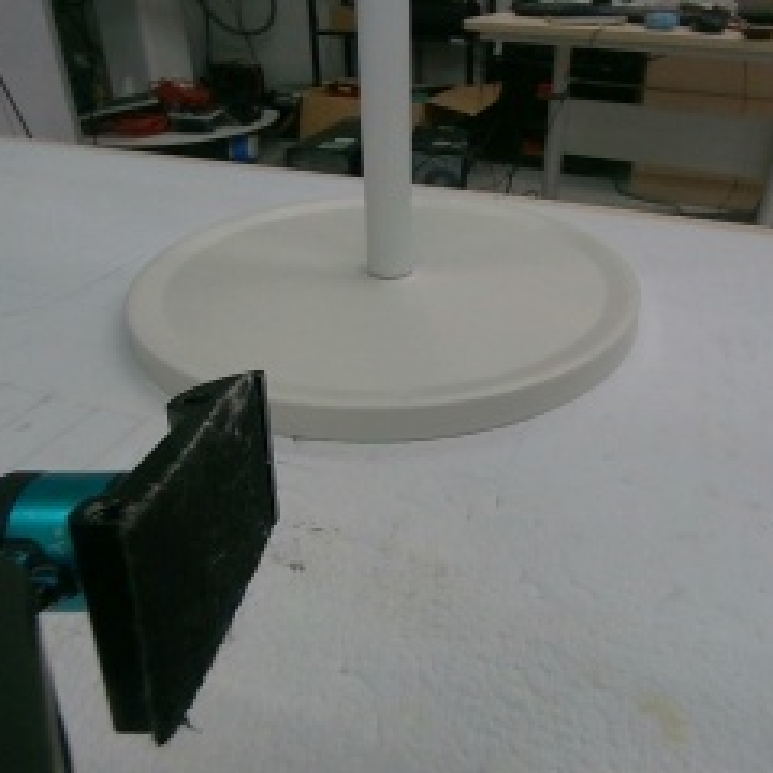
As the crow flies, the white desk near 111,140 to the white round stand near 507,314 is 276 centimeters.
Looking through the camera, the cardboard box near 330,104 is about 244 centimeters away.
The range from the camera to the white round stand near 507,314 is 26 centimeters.
